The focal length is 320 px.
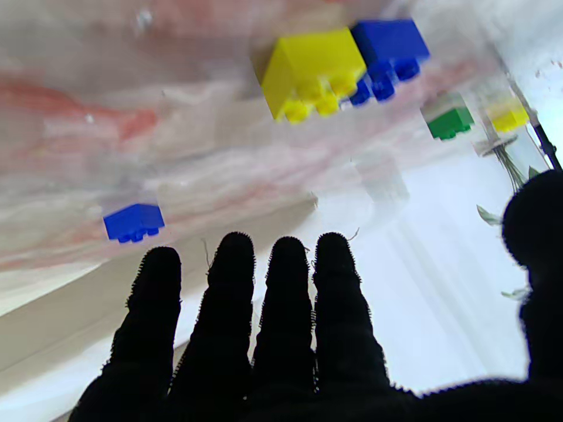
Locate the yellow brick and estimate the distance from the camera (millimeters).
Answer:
[314,70], 120 millimeters

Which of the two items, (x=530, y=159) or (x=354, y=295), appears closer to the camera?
(x=354, y=295)

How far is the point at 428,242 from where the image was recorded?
67.2 centimetres

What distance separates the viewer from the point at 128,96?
0.120 metres

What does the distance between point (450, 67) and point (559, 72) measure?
0.688 feet

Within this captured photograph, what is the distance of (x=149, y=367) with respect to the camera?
0.314 ft

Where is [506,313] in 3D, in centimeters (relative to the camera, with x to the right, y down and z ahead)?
(49.0, 22.3, 69.6)

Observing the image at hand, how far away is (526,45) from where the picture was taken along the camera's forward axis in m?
0.221

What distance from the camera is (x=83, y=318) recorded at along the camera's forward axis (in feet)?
1.262

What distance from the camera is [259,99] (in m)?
0.160

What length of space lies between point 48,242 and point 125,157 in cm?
14.9

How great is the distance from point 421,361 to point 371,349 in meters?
0.572

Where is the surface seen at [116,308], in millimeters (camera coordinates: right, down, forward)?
(-207, 122, 400)

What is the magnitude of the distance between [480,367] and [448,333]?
3.64 inches

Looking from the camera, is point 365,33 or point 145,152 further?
point 145,152

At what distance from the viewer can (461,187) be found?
2.499 ft

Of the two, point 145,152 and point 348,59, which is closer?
point 348,59

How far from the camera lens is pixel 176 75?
0.119 m
